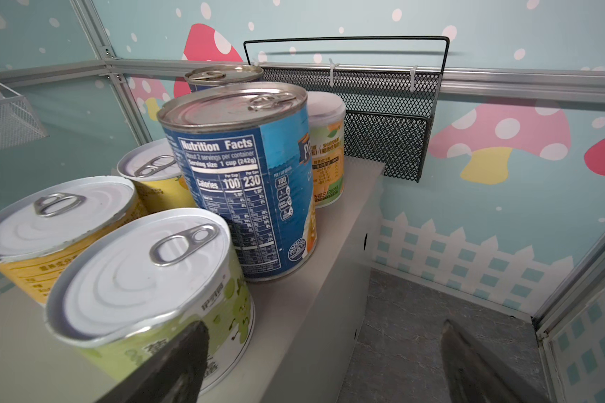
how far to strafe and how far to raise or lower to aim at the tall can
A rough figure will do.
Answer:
left by 4 centimeters / up by 4 centimeters
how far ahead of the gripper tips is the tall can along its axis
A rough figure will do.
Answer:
6 centimeters
